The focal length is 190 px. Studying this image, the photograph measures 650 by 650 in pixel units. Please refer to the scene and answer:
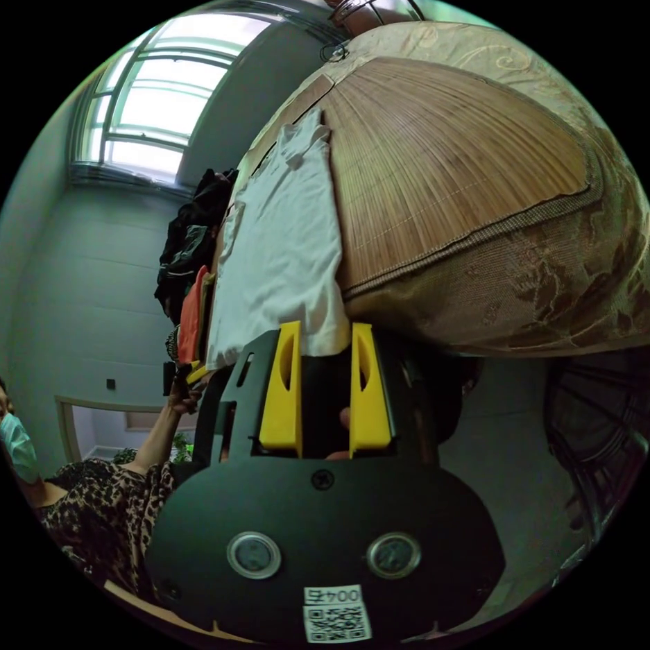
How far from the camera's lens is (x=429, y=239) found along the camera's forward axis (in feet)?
0.381

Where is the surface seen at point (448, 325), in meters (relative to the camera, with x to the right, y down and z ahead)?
(0.106, 0.000, 0.146)

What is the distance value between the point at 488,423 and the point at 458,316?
23.92 inches

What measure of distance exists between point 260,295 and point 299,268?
108mm

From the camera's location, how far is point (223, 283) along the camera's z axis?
590 millimetres

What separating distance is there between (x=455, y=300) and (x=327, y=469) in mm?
137

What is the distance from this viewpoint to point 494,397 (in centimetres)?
43.9

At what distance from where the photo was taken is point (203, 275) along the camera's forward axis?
75.2 centimetres

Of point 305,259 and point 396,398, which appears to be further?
point 305,259

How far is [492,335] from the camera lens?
0.136 meters

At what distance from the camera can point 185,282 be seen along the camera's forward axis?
1011mm

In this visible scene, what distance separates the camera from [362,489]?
0.040 metres

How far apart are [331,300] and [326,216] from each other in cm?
11.5

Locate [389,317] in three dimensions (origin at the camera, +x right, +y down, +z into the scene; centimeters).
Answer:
(5.6, -0.7, 16.2)

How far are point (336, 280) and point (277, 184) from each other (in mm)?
362

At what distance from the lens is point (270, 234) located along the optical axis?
336mm

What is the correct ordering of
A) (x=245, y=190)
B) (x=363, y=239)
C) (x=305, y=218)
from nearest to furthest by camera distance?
(x=363, y=239) → (x=305, y=218) → (x=245, y=190)

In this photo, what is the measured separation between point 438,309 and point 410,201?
0.298 ft

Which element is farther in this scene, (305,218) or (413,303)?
(305,218)

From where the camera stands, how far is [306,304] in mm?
195

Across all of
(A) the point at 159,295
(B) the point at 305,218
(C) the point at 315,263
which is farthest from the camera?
(A) the point at 159,295

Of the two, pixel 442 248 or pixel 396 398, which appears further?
pixel 442 248

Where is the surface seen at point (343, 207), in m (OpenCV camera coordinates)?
(0.021, -0.135, 0.199)
